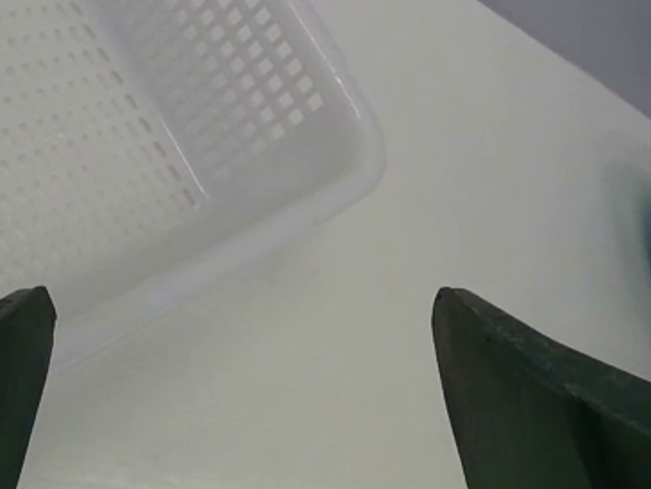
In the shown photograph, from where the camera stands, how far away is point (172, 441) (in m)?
0.32

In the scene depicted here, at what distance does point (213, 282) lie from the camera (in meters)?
0.25

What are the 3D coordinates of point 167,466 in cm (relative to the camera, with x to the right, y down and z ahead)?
(-7.2, 10.0, 31.4)

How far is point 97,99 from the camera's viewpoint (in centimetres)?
36.6

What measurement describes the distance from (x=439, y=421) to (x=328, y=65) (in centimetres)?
22.2

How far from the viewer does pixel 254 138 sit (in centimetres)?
36.9

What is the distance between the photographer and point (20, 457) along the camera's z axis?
12.9 cm

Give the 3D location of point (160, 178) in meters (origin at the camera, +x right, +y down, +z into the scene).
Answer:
(-0.090, -0.036, 0.375)

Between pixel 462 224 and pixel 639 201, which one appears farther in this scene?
pixel 639 201

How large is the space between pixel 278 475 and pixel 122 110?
0.21 meters

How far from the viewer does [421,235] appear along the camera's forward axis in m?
0.48

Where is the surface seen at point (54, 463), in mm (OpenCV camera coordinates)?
(-113, 91, 285)

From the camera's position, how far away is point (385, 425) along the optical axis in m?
0.40

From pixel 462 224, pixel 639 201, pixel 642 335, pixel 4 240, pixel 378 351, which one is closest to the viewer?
pixel 4 240

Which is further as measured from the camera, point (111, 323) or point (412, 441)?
point (412, 441)

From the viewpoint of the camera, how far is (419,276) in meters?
0.47

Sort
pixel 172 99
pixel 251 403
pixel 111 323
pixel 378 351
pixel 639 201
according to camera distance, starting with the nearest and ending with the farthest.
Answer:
pixel 111 323 → pixel 251 403 → pixel 172 99 → pixel 378 351 → pixel 639 201

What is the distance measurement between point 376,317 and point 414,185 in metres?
0.12

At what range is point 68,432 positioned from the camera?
29.3cm

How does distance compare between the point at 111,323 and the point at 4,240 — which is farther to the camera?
the point at 4,240

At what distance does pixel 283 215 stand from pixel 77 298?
0.367 feet

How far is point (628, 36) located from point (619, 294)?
1.005ft

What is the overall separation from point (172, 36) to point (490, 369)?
0.31 m
